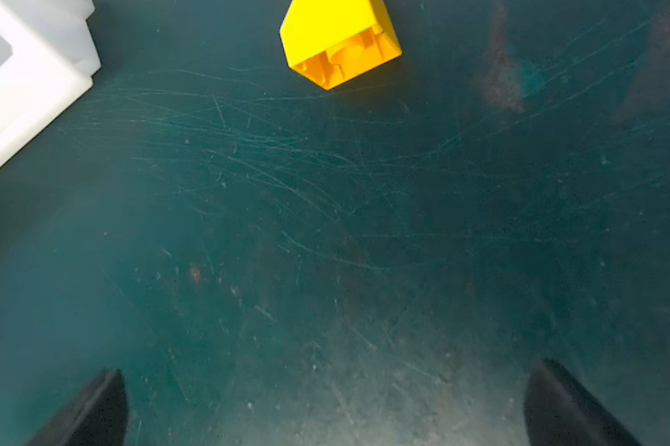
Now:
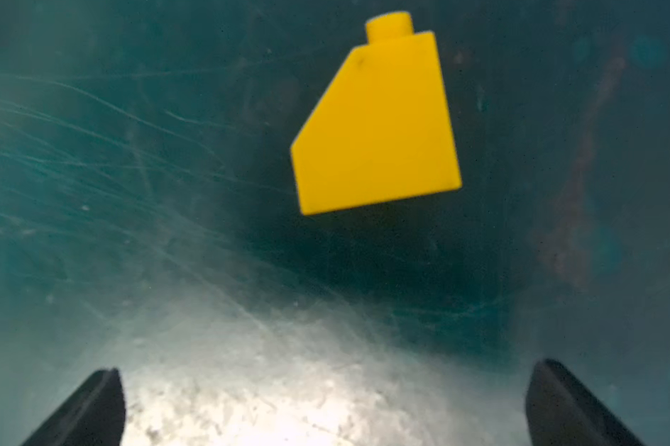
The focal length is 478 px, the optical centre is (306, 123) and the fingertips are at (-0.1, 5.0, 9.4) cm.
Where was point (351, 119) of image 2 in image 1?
[310, 6]
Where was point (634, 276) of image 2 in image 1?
[557, 91]
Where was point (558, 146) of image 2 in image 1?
[480, 16]
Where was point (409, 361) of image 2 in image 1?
[402, 197]
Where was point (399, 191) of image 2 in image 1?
[341, 37]
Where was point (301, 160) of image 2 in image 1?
[285, 38]
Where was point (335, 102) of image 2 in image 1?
out of view
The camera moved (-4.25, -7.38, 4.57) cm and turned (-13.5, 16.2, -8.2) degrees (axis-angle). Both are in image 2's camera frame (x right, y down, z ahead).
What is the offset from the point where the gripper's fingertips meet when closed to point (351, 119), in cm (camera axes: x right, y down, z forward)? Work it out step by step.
Match in image 1: (310, 6)
Lens distortion: small
With the camera's turn undone = (310, 6) rotated by (13.5, -16.2, 8.2) degrees = (193, -139)
Disparity in y = -139 − 119 = -258 px
Pixels from centre = -139 − 123 = -262 px
Depth = (focal length × move down − pixels from centre × move ahead) ÷ disparity = (478 × (-7.38) − (-262) × 4.57) ÷ (-258) = (-3527.64 − (-1197.34)) ÷ (-258) = -2330.3 ÷ (-258) = 9.0 cm
Right of the camera = (x − centre x) × depth ÷ focal length = (351 − 306) × 9.0 ÷ 478 = 0.8 cm
Down from the camera = (y − centre y) × depth ÷ focal length = (119 − 123) × 9.0 ÷ 478 = -0.1 cm
From the fingertips = (right, down, depth) − fingertips = (0.8, -0.1, 9.0) − (-0.1, 5.0, 9.4) = (0.9, -5.1, -0.4) cm
Is that point where the fingertips would close? no
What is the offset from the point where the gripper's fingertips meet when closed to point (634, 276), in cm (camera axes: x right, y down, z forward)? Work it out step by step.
Match in image 1: (557, 91)
Lens distortion: small
With the camera's turn undone = (557, 91) rotated by (13.5, -16.2, 8.2) degrees = (418, 8)
Disparity in y = 8 − 276 = -268 px
Pixels from centre = 8 − 123 = -115 px
Depth = (focal length × move down − pixels from centre × move ahead) ÷ disparity = (478 × (-7.38) − (-115) × 4.57) ÷ (-268) = (-3527.64 − (-525.55)) ÷ (-268) = -3002.09 ÷ (-268) = 11.2 cm
Right of the camera ≈ 7.7 cm
Down from the camera ≈ 3.4 cm
From the fingertips = (right, down, depth) − fingertips = (7.7, 3.4, 11.2) − (-0.1, 5.0, 9.4) = (7.8, -1.6, 1.8) cm
Is that point where the fingertips would close? no
